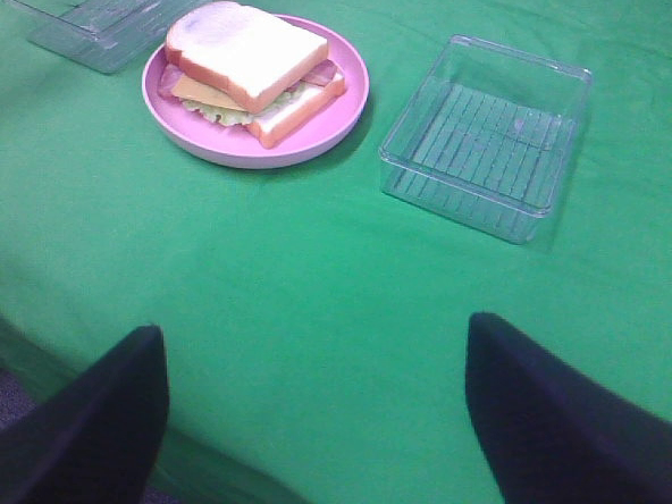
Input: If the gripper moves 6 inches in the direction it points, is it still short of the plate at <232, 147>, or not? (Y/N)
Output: Y
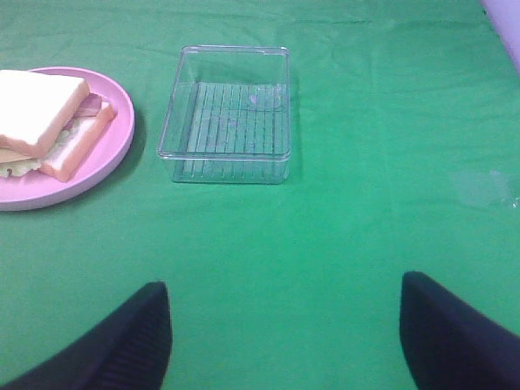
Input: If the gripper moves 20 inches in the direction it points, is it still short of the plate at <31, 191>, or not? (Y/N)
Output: N
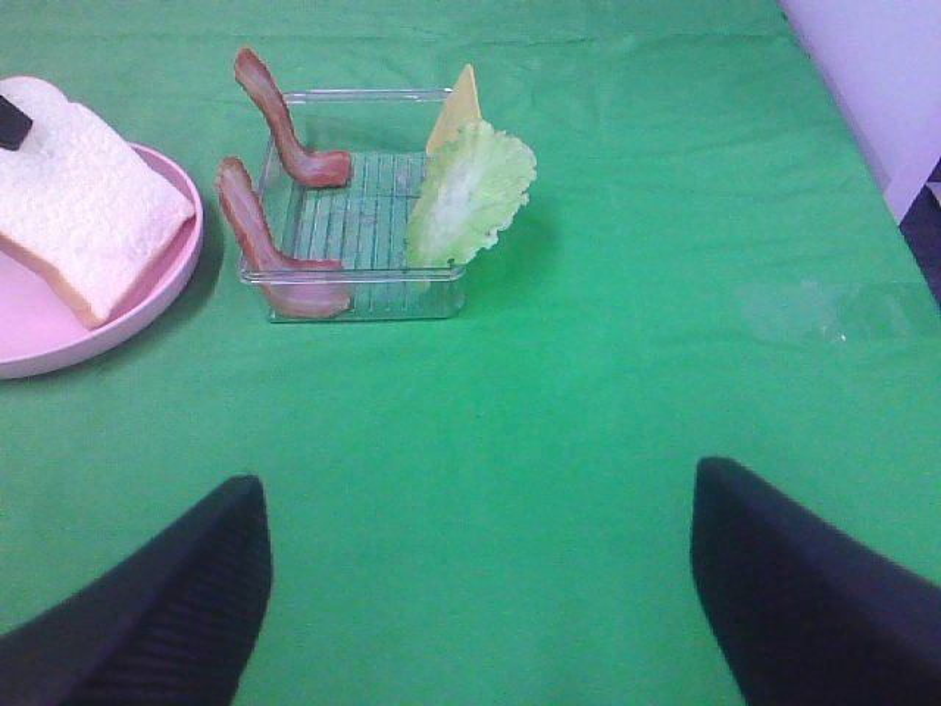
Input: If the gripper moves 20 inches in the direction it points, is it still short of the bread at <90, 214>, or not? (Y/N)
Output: N
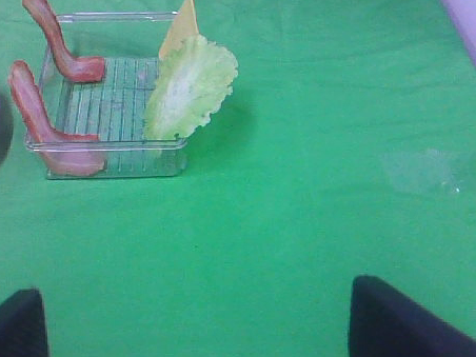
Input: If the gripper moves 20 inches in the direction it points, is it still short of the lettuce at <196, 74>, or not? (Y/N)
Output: N
